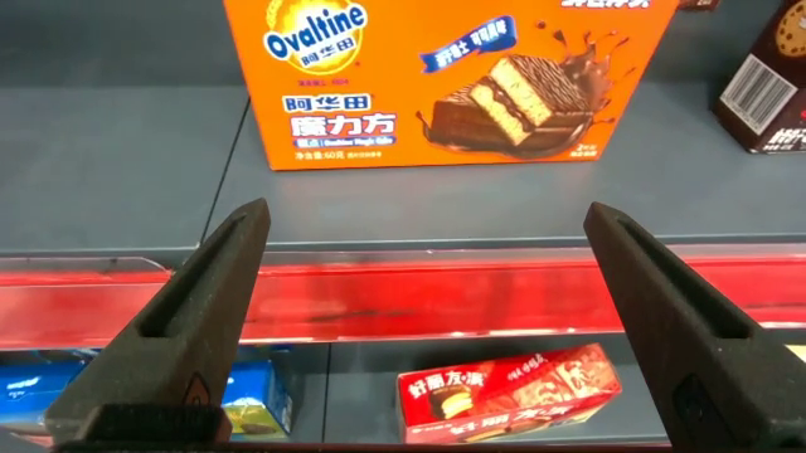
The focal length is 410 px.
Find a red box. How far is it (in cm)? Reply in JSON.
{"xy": [485, 400], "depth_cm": 44.6}
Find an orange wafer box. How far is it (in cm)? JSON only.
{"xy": [416, 82], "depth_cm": 18.9}
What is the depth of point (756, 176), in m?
0.226
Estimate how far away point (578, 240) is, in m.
0.198
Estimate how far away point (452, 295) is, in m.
0.194
